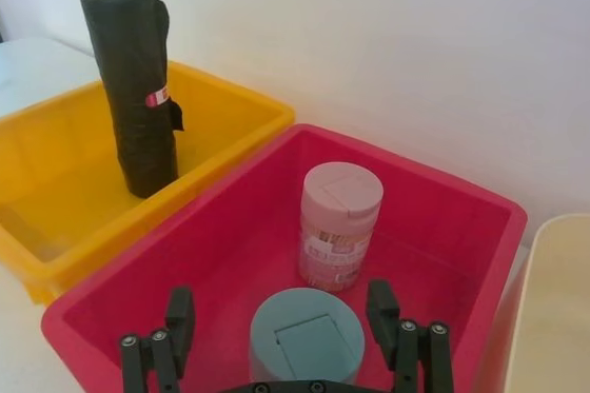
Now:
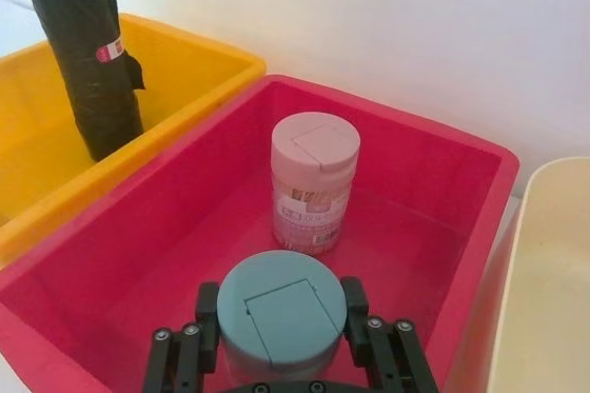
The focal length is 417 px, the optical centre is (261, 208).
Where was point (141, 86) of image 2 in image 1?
[180, 128]
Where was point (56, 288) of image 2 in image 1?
[106, 312]
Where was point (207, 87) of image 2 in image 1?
[238, 131]
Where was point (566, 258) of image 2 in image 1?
[572, 307]
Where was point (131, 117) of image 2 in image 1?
[169, 155]
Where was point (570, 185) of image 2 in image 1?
[575, 240]
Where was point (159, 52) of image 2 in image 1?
[196, 96]
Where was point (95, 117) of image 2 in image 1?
[138, 155]
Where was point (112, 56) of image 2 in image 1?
[158, 102]
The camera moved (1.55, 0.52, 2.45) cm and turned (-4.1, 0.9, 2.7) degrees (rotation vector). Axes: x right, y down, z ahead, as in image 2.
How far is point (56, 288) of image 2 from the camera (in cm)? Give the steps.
Match in image 1: (106, 312)
Lens distortion: small
Corrected for the turn = (106, 312) rotated by (4.1, -0.9, -2.7) degrees = (105, 289)
Disparity in x = 105 - 56 = 49 px
Pixels from centre = 105 - 261 = -156 px
Depth = (focal length · move right - pixels from centre · move ahead) / disparity = (417 · 1.55 - (-156) · 2.45) / 49 = (646.35 - (-382.2)) / 49 = 1028.55 / 49 = 21.0 cm
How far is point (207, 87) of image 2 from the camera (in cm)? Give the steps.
Match in image 1: (238, 131)
Lens distortion: small
Corrected for the turn = (238, 131) rotated by (4.1, -0.9, -2.7) degrees = (227, 101)
Disparity in x = 227 - 207 = 20 px
Pixels from centre = 227 - 261 = -34 px
Depth = (focal length · move right - pixels from centre · move ahead) / disparity = (417 · 1.55 - (-34) · 2.45) / 20 = (646.35 - (-83.3)) / 20 = 729.65 / 20 = 36.5 cm
